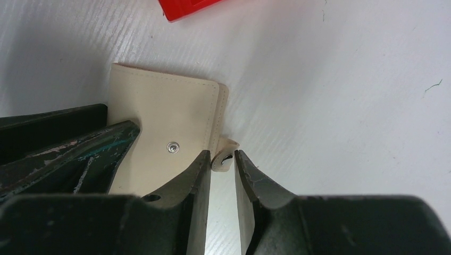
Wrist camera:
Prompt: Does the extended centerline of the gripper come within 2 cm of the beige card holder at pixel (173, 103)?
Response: No

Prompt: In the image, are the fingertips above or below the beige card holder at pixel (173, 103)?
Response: Below

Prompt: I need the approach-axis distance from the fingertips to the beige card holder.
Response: 3.1 cm

